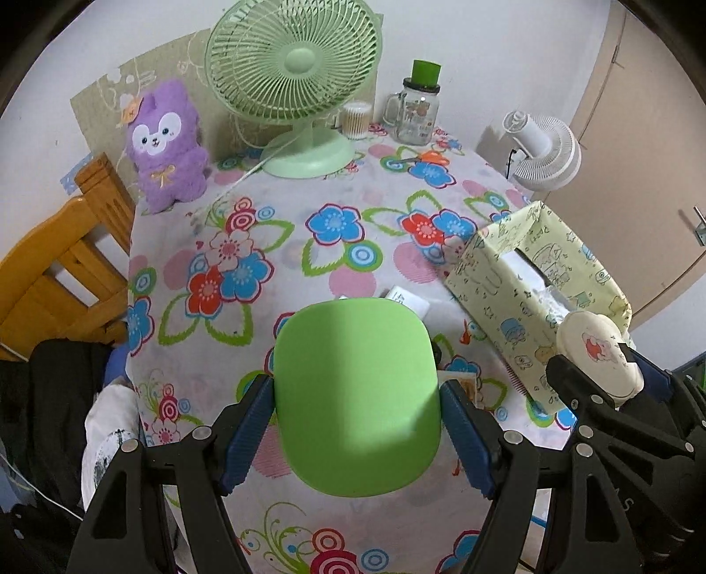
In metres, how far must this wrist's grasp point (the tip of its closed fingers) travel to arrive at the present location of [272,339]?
0.173

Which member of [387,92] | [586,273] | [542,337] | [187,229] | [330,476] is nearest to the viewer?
[330,476]

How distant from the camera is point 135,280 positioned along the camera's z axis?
303 mm

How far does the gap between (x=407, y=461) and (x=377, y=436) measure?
0.69 inches

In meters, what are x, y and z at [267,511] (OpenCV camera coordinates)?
(-0.084, 0.192, 0.195)

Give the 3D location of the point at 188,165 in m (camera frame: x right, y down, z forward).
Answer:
(-0.271, -0.232, 0.332)

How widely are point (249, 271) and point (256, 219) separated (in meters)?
0.096

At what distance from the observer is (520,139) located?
573 millimetres

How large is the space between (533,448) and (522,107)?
1.106m

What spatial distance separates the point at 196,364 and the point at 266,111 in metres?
0.318

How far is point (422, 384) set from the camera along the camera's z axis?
0.368 ft

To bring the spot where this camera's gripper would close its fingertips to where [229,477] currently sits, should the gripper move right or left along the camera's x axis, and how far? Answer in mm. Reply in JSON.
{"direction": "left", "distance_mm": 36}

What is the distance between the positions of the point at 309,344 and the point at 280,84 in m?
0.302

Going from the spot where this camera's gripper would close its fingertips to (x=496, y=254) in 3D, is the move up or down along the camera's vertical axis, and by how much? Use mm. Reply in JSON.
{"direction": "up", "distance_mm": 85}

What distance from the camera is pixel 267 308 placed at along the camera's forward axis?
0.970 ft

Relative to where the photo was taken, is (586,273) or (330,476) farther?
(586,273)

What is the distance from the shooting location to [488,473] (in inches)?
2.37

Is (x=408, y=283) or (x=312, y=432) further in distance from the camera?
(x=408, y=283)

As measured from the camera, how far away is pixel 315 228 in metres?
0.355

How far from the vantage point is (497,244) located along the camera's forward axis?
27.0 centimetres

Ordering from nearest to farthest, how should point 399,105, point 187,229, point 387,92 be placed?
point 187,229 → point 399,105 → point 387,92

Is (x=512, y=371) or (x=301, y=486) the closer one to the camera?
(x=301, y=486)

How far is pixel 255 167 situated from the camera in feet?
1.328

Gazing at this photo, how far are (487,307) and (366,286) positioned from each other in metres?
0.138

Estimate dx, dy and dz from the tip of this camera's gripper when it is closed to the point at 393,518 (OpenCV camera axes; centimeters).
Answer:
(3.6, 16.4, 6.8)

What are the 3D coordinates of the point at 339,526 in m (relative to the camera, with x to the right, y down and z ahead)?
(-0.015, 0.204, 0.193)

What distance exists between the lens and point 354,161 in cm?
43.8
